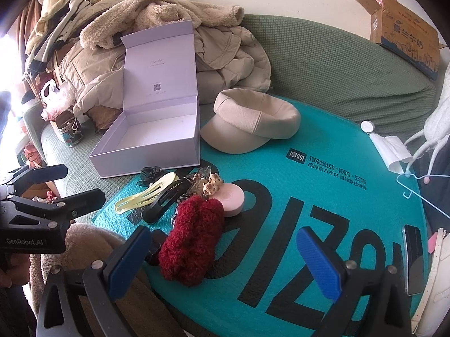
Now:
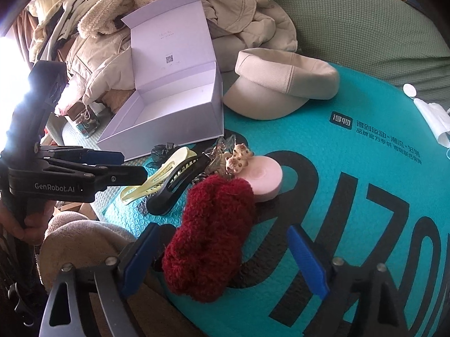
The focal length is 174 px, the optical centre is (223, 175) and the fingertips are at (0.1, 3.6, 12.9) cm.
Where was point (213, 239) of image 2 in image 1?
[197, 238]
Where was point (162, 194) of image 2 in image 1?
[155, 206]
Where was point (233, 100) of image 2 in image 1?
[208, 135]
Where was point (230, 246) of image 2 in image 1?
[208, 243]
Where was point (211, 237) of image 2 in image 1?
[196, 236]
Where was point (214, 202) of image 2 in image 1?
[198, 213]
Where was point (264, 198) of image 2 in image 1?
[230, 214]
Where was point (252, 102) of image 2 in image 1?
[224, 138]
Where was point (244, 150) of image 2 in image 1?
[217, 178]
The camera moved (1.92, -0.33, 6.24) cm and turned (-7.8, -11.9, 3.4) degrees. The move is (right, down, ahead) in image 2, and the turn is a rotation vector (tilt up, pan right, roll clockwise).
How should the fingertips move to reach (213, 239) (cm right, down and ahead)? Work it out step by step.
Match in image 1: (197, 238)
Lens distortion: too large to triangulate
Depth by eye: about 11.1 cm
Right of the camera: about -0.7 cm
Down from the camera: about 4.4 cm
Offset = (right, down, depth) - fingertips = (-0.7, 4.4, 11.1) - (0.1, 3.6, 12.9) = (-0.8, 0.8, -1.8) cm
Would the fingertips close on that exact spot? yes
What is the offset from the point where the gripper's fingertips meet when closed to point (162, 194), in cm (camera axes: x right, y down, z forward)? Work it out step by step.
Match in image 1: (155, 206)
Lens distortion: too large to triangulate
Depth by eye: about 16.5 cm
Right of the camera: about -6.1 cm
Down from the camera: about 1.9 cm
Offset = (right, down, depth) - fingertips = (-6.1, 1.9, 16.5) - (0.1, 3.6, 12.9) = (-6.2, -1.7, 3.6) cm
Would the fingertips close on that exact spot? no
